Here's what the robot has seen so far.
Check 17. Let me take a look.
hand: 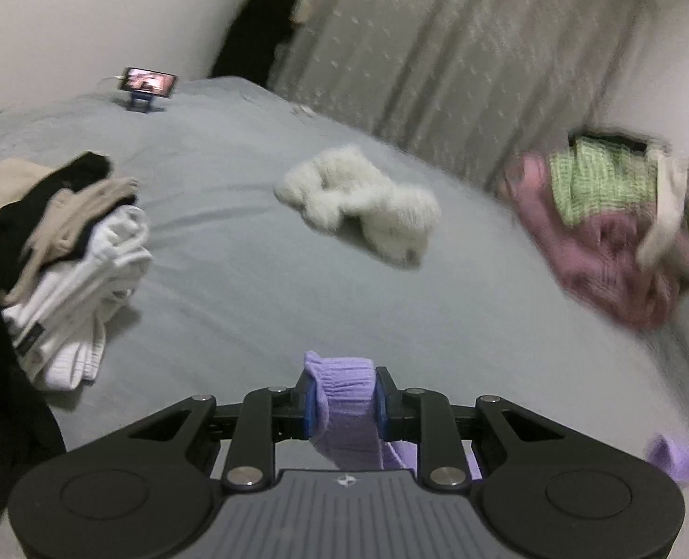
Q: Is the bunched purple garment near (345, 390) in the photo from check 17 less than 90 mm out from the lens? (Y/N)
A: N.
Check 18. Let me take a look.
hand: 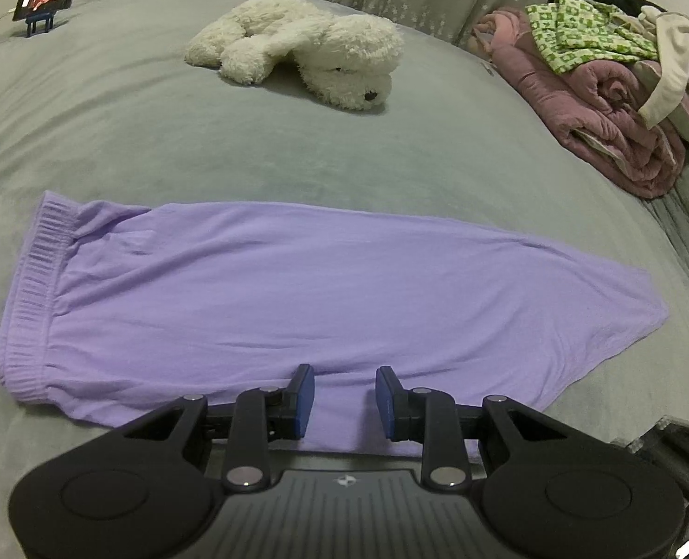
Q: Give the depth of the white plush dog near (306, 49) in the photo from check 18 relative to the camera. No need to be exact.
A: ~321 mm.
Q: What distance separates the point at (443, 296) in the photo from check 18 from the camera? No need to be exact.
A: ~231 mm.
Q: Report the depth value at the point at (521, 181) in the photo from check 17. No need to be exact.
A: ~1813 mm.
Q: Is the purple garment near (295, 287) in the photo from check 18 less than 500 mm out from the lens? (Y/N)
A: Y.
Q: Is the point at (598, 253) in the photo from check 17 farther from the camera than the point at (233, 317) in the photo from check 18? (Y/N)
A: Y.
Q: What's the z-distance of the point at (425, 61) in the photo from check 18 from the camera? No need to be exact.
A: ~684 mm.
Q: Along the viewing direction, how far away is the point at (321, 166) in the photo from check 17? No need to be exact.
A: ~606 mm.
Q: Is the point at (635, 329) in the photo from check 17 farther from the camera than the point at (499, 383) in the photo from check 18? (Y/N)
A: Y.
